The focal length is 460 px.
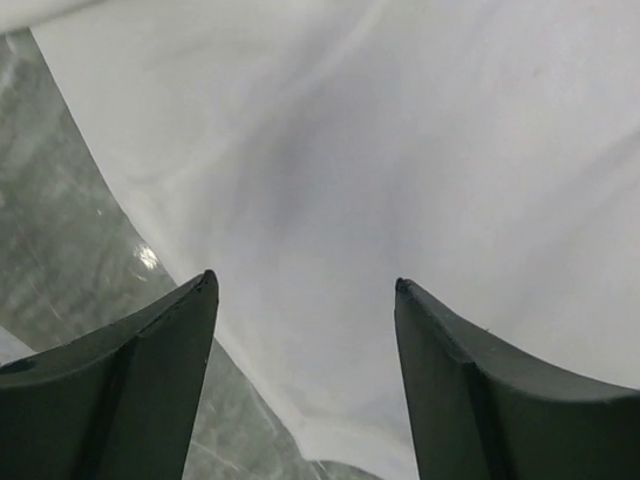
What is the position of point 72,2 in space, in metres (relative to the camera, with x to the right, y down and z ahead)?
(-0.126, -0.121, 0.230)

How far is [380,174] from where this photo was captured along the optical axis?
265 mm

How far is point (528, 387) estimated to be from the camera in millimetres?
67

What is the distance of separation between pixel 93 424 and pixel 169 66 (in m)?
0.21

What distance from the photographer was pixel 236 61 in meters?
0.24

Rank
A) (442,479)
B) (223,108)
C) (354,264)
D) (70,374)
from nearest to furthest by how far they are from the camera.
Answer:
(70,374), (442,479), (223,108), (354,264)

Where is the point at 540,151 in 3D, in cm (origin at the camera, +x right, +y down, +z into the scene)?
(13.3, -5.3, 27.3)

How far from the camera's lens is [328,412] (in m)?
0.29

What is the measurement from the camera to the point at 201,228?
0.851 ft

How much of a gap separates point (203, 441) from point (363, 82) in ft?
0.77

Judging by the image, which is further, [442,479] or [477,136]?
[477,136]

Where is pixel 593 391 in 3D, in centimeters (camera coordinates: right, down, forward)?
(4.0, 2.2, 6.7)

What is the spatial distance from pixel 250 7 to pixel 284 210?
110 mm

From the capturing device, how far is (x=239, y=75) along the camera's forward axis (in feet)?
0.81

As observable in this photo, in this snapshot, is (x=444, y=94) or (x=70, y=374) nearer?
(x=70, y=374)

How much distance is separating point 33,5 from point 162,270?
0.15 m

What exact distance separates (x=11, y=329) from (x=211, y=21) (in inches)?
8.01

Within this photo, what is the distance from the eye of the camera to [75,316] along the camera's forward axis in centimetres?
26.1

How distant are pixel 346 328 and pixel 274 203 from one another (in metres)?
0.09

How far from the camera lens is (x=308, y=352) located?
281mm

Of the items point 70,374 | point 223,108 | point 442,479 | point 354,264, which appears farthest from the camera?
point 354,264

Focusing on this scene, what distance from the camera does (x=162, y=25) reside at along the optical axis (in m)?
0.24

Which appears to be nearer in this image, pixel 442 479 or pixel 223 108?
pixel 442 479
